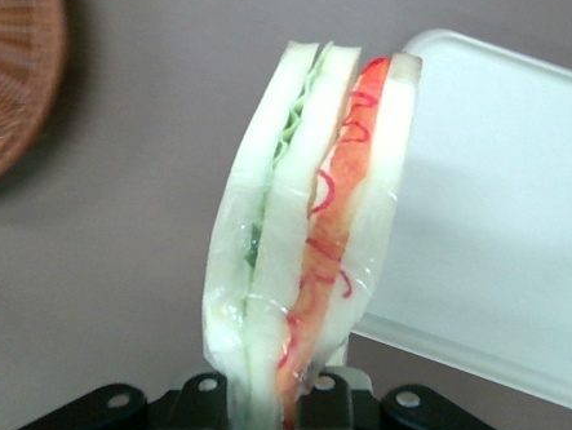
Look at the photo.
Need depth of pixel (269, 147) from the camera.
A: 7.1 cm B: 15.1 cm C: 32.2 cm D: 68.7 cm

B

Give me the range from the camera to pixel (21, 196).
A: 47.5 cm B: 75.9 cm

A

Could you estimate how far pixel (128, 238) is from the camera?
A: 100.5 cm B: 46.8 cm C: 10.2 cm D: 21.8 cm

B

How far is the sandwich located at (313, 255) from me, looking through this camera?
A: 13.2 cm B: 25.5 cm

A

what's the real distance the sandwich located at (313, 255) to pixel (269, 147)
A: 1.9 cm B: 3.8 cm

B

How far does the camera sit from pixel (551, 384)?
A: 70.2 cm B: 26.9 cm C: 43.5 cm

C

